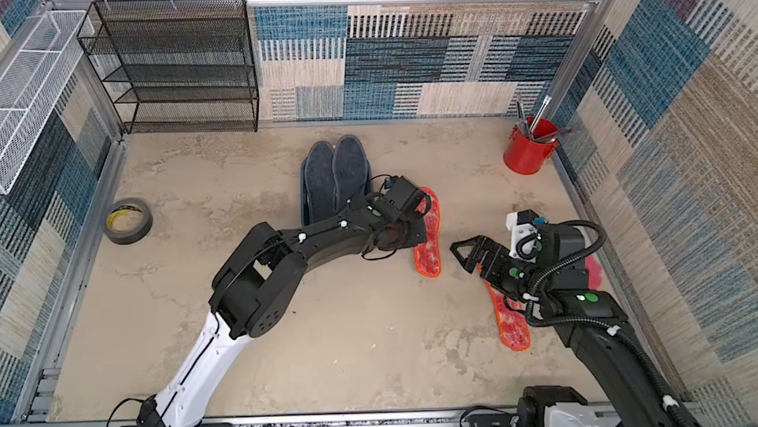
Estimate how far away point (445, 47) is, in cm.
110.4
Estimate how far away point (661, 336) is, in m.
0.87
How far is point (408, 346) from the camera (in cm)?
85.2
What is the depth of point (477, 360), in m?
0.84
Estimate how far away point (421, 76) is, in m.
1.17
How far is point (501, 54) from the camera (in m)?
1.12
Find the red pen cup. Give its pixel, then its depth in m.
(532, 142), 1.044 m
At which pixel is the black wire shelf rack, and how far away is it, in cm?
(164, 61), 110.5 cm
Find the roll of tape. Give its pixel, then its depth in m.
(127, 220), 1.042 m
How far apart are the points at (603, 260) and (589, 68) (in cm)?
45.1
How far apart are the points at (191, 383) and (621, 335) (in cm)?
55.7
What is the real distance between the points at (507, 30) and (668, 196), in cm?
48.7
